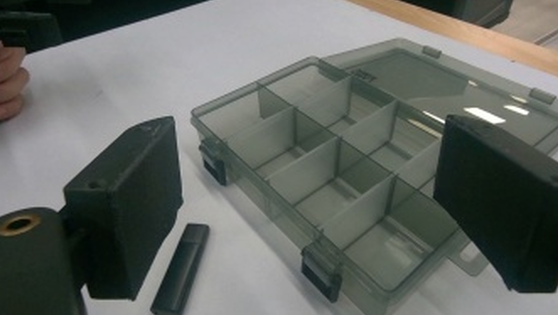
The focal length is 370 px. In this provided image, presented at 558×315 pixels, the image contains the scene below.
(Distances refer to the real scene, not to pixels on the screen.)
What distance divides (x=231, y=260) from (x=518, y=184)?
188mm

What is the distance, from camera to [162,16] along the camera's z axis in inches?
20.96

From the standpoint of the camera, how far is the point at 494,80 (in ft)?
1.14

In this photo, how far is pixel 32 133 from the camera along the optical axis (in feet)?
1.13

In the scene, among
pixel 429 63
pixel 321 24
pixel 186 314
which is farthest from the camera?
pixel 321 24

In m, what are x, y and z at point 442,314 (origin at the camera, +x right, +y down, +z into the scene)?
(0.091, 0.087, 0.204)

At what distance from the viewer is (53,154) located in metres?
0.32

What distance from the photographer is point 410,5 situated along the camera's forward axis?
55.6 centimetres

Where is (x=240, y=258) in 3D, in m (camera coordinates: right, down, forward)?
(-0.025, 0.065, 0.236)

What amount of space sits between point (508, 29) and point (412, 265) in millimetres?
2188

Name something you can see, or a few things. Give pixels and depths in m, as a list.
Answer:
- stick [179, 270]: 0.222 m

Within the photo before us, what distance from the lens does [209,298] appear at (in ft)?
0.71

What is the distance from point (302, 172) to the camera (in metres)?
0.25

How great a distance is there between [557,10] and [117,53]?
2.53 meters

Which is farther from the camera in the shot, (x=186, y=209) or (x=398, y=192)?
(x=186, y=209)

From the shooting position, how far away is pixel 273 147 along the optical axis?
11.50 inches

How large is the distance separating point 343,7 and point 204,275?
434 mm

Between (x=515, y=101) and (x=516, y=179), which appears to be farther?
(x=515, y=101)
